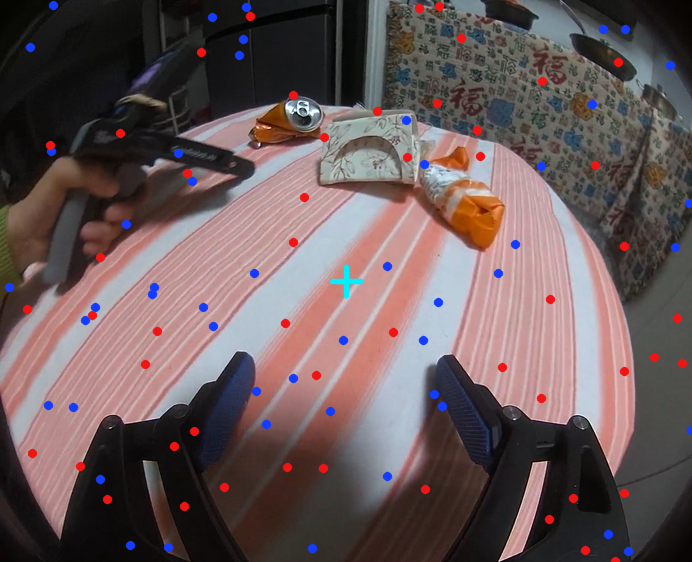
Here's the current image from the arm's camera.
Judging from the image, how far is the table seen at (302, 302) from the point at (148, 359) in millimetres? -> ~96 mm.
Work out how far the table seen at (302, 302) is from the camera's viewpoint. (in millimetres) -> ~142 mm.
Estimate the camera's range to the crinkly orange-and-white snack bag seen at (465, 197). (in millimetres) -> ~170 mm.
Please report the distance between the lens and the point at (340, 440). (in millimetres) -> ~97 mm.
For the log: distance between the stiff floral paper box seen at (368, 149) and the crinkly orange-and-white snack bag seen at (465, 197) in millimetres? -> ~88 mm.
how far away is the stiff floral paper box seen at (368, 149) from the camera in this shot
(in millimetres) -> ~198 mm.
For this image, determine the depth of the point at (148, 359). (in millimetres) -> ~116 mm.
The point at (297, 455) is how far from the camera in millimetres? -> ~92 mm.
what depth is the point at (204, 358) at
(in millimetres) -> ~119 mm.
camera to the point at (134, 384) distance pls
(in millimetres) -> ~106 mm.
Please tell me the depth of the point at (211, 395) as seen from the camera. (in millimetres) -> ~78 mm.
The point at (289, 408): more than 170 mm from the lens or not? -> No.
